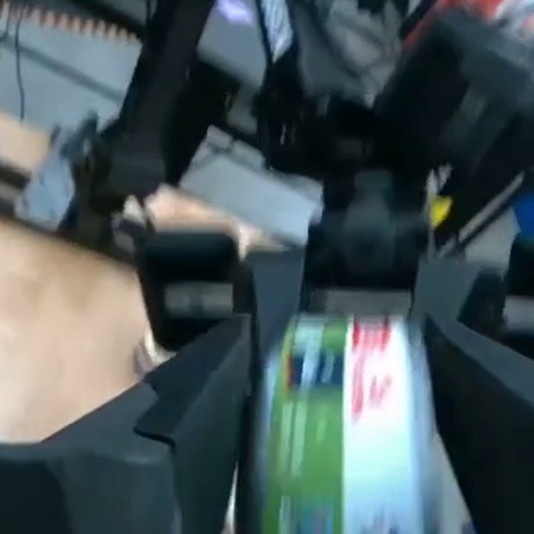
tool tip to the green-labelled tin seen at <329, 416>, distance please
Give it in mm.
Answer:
23 mm
